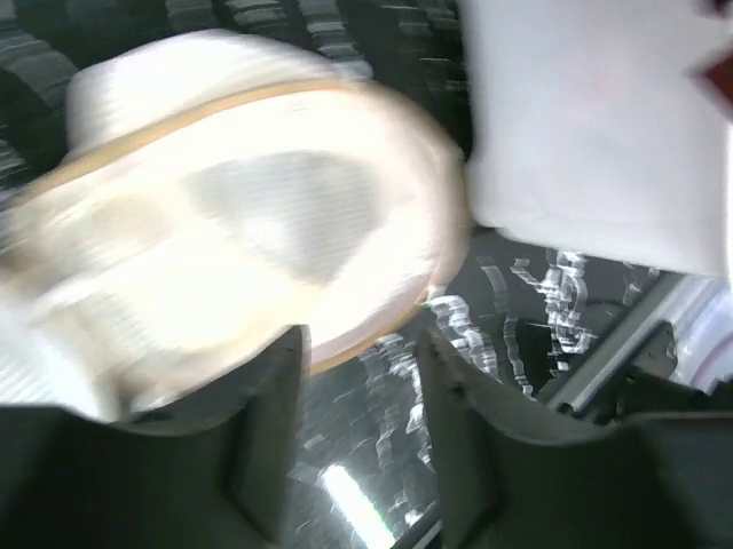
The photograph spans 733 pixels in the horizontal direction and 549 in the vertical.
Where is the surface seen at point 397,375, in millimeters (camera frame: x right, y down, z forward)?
(21, 67, 310)

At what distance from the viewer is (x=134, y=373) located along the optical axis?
198 mm

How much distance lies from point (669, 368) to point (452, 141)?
0.39m

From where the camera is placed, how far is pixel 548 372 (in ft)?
1.31

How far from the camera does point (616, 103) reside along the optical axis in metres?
0.21

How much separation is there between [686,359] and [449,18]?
0.50 m

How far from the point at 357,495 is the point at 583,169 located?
0.25m

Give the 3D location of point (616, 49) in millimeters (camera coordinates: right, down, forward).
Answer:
(115, -106, 205)

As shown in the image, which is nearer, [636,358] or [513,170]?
[513,170]

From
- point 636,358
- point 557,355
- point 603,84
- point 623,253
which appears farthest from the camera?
point 636,358

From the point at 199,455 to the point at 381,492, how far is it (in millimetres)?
288

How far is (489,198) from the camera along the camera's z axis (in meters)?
0.32

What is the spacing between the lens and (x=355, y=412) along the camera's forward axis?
0.29 meters

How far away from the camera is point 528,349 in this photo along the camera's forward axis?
14.97 inches

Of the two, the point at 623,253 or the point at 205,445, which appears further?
the point at 623,253

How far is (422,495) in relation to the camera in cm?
33.8

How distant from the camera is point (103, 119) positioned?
0.17 meters

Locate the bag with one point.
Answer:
[230, 230]
